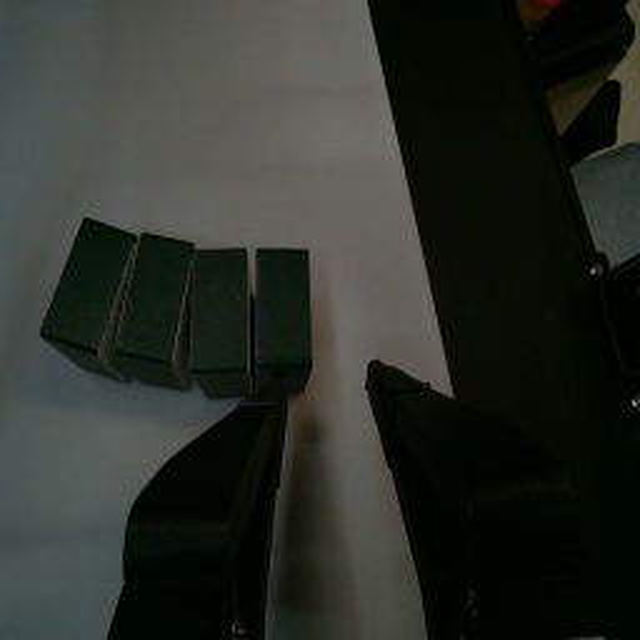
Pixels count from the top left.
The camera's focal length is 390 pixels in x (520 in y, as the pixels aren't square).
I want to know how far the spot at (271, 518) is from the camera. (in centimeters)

approximately 11.3 centimeters

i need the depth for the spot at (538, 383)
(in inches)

approximately 7.4 inches

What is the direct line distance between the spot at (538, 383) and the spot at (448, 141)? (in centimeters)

approximately 11.0 centimeters

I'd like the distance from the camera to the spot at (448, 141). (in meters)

approximately 0.217 meters

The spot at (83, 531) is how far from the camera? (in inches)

approximately 5.7 inches

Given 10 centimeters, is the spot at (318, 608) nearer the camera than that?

nope

